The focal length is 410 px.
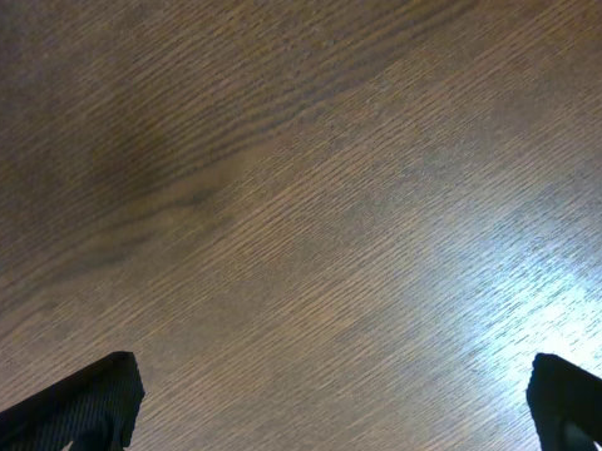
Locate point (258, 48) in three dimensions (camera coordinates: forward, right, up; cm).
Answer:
(20.2, -2.0, 8.8)

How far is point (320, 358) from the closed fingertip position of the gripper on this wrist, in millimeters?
125

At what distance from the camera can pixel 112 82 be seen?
0.20 metres

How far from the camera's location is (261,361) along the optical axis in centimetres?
21.5

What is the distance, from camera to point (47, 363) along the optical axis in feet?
0.71

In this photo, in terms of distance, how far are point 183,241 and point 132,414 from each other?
121 mm

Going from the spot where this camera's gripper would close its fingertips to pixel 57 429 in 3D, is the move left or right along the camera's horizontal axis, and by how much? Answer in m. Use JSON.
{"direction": "left", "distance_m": 0.048}

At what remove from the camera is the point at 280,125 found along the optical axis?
0.673 feet

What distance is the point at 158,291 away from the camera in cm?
21.3

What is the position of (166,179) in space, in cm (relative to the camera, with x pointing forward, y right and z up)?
(20.8, -6.7, 2.3)

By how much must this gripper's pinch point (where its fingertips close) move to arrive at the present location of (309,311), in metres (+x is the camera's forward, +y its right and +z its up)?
(0.118, -0.002, -0.010)

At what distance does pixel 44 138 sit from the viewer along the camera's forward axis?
8.16 inches

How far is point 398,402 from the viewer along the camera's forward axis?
216mm

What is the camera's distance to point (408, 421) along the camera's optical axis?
0.22 meters

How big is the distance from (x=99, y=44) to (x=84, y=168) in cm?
6.1

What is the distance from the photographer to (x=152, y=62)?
0.668 ft

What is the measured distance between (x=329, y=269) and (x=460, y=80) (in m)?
0.12

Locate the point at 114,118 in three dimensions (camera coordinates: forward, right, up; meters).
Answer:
(0.206, -0.091, 0.053)

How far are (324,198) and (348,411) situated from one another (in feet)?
0.38

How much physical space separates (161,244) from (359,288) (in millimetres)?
103

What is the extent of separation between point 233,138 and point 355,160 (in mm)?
62

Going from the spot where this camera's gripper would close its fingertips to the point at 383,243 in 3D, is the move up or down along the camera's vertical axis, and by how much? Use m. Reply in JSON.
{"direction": "up", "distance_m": 0.025}
